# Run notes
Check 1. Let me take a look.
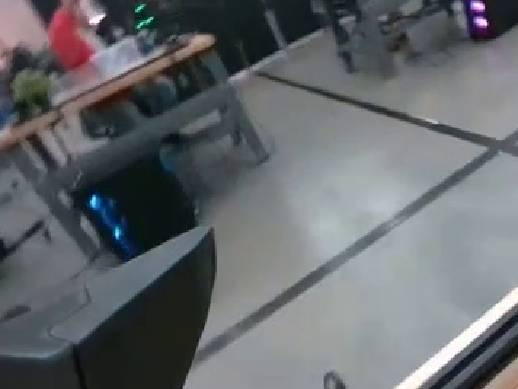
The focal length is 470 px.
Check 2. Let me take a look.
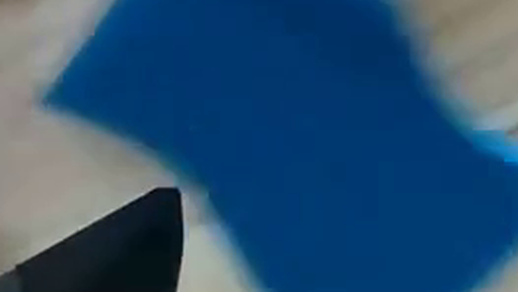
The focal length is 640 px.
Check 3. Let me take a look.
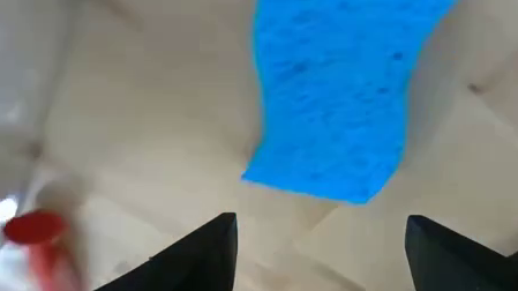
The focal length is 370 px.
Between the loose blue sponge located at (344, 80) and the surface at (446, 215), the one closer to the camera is the loose blue sponge located at (344, 80).
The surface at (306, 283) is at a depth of 25 centimetres.
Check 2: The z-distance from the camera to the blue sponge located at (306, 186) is 15 centimetres.
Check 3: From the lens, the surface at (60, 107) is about 20 centimetres away.
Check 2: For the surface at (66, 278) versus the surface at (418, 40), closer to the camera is the surface at (66, 278).
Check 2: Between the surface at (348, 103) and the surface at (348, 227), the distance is 3 centimetres.
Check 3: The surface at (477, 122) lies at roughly 17 centimetres from the camera.
